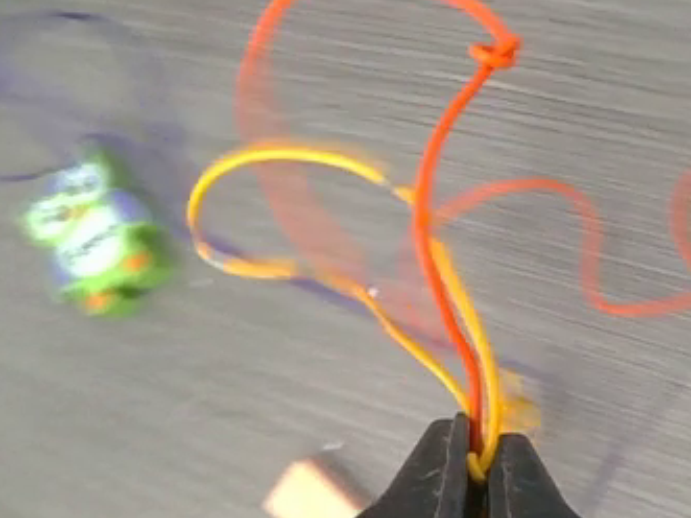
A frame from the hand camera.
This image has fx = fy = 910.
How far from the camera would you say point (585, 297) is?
about 32.0 cm
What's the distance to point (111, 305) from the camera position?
about 41.2 cm
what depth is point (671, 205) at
about 30.8 cm
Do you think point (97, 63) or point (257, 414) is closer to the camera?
point (257, 414)
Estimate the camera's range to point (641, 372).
about 30.5 cm
